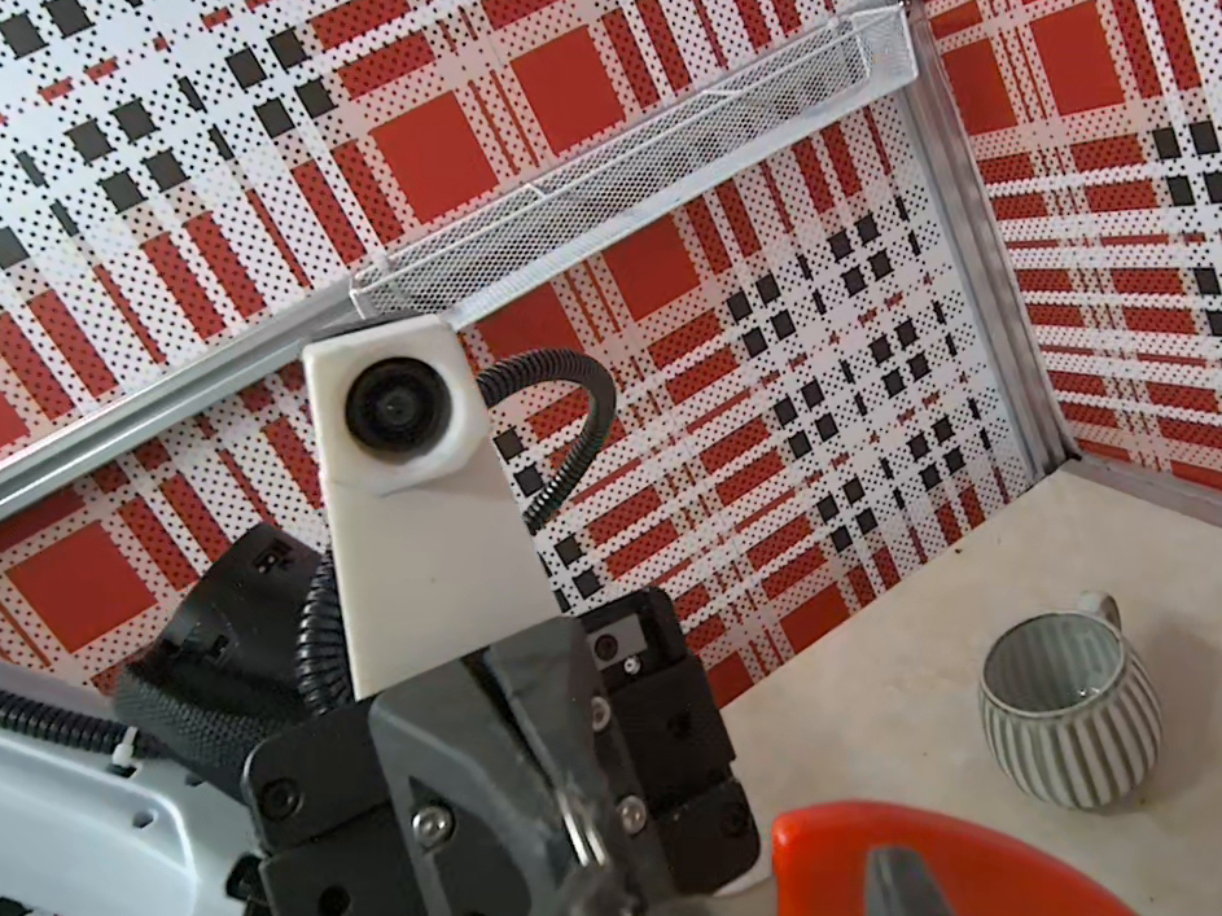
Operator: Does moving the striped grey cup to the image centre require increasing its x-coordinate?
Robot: no
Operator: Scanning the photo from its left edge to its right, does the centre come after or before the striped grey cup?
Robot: before
